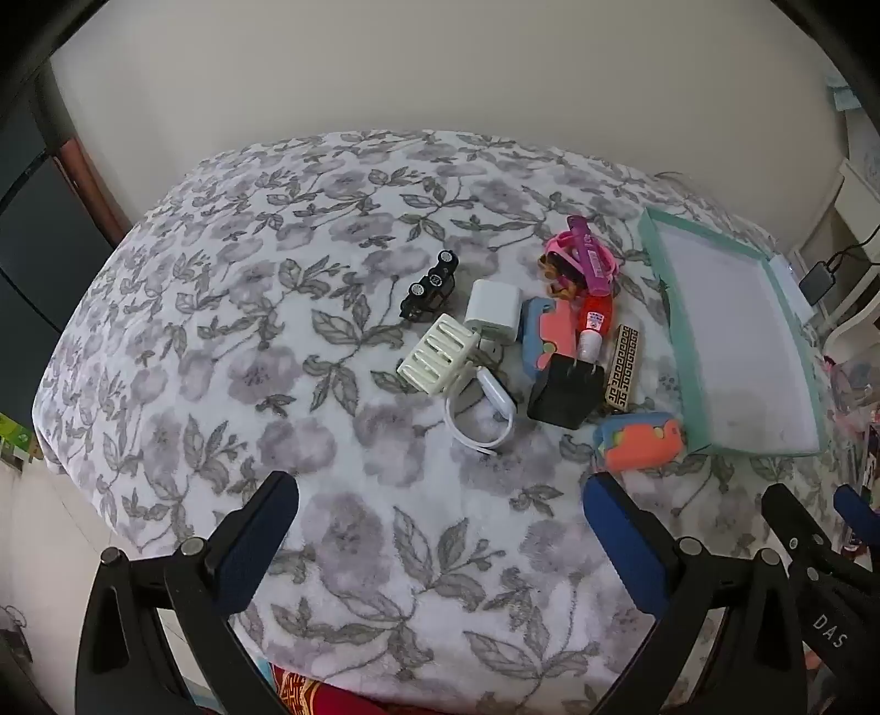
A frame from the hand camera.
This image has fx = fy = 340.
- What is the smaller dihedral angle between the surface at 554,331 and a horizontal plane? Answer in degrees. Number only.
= 4
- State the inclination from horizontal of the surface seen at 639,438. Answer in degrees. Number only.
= 3
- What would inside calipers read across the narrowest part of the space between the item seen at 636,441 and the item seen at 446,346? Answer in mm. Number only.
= 102
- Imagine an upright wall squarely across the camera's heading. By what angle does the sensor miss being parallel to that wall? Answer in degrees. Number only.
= 60
